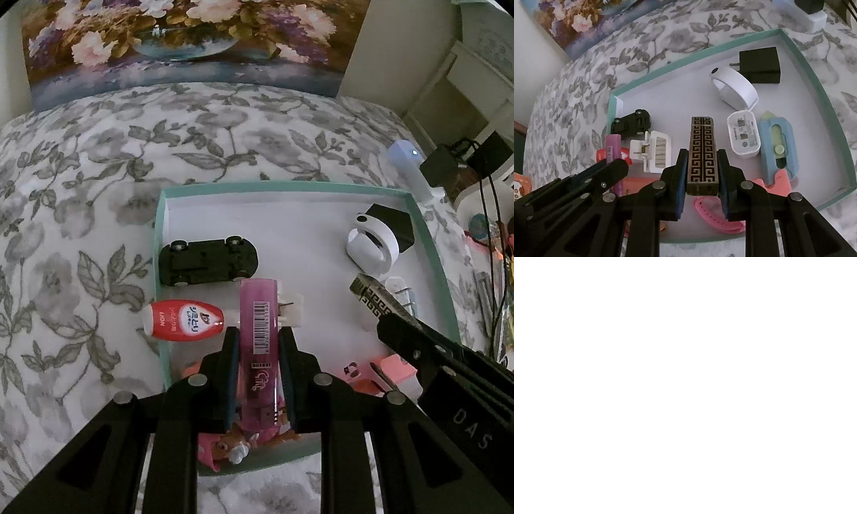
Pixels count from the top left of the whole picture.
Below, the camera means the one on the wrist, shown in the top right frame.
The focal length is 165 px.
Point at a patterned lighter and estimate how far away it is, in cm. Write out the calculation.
Position in the image: (702, 149)
Endpoints: (688, 155), (716, 157)
Apparent size = sqrt((716 - 688)**2 + (157 - 155)**2) = 28 px
Physical size ~ 1.9 cm
Distance = focal length * physical size / apparent size = 165 * 1.9 / 28 = 11.2 cm
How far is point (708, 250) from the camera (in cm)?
14.6
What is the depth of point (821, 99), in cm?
15.9
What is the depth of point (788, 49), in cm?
20.2
